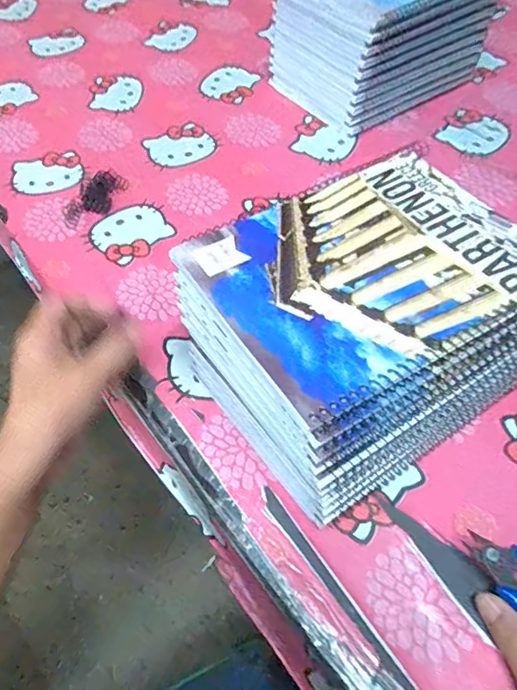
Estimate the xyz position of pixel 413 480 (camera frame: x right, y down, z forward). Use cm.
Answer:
(10.8, 9.7, 35.1)

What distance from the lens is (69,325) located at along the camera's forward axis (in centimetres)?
33.5

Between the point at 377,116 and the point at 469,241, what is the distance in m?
0.342

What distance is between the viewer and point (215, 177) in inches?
21.80

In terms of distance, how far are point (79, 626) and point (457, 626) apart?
0.987m

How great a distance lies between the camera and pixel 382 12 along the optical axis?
514mm

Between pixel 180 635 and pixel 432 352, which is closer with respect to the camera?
pixel 432 352

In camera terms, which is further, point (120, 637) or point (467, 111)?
point (120, 637)

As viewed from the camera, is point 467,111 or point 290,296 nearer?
point 290,296

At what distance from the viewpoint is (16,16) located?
2.539 ft

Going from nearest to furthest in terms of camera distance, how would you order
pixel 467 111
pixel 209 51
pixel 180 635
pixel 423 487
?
1. pixel 423 487
2. pixel 467 111
3. pixel 209 51
4. pixel 180 635

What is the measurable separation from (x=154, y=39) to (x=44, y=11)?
0.697 feet

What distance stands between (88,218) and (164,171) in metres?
0.108

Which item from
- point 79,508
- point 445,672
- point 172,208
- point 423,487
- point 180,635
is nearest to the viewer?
point 445,672

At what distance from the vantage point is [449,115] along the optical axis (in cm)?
62.5

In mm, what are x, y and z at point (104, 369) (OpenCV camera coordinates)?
(-104, 17, 321)

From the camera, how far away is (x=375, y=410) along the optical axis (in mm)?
270

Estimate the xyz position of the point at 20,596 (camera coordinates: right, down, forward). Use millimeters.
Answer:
(-526, 557, 996)

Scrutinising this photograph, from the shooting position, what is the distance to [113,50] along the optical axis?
71.4cm

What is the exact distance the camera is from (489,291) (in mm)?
302

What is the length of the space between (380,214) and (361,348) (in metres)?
0.114

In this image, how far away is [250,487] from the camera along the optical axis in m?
0.340

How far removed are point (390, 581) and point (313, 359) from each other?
0.158 meters
